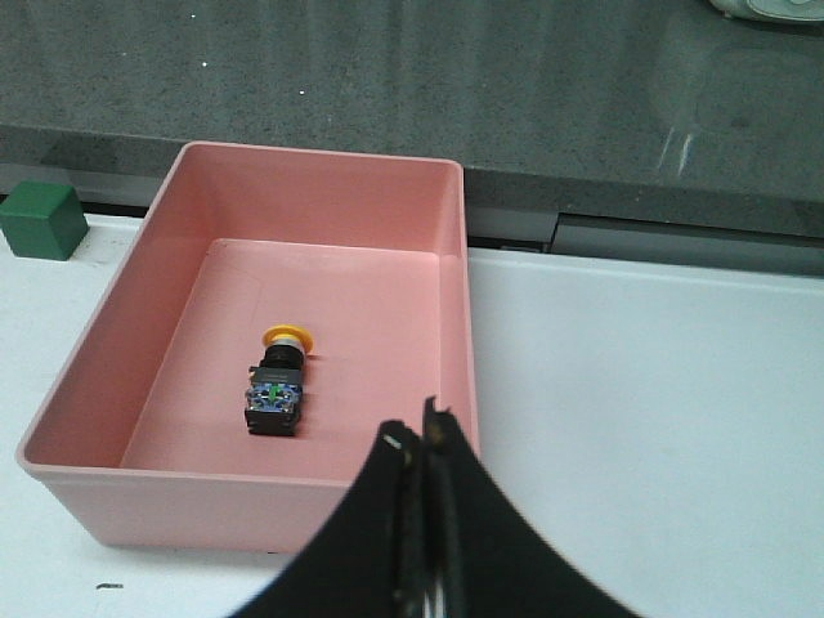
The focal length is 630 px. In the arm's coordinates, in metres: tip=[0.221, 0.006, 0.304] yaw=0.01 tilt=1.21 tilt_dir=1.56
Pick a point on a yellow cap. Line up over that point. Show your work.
Yellow cap: at (276, 331)
Spot straight below the gripper: below the picture
Error right in the picture ≈ -0.093 m
Error up in the picture ≈ 0.274 m
Picture right, in the arm's axes = (cos(yaw), sin(yaw)) = (cos(0.01), sin(0.01)) = (1.000, 0.010)
Picture up, in the arm's axes = (-sin(yaw), cos(yaw)) = (-0.010, 1.000)
Move = error right · picture right + error up · picture up = -0.093 · (1.000, 0.010) + 0.274 · (-0.010, 1.000) = (-0.096, 0.273) m
Target = tip + move = (0.221, 0.006) + (-0.096, 0.273) = (0.125, 0.279) m
Length of the move = √((-0.096)² + 0.273²) = 0.289 m
Lined up before moving (within 0.02 m)? 0.289 ≥ 0.02, so no
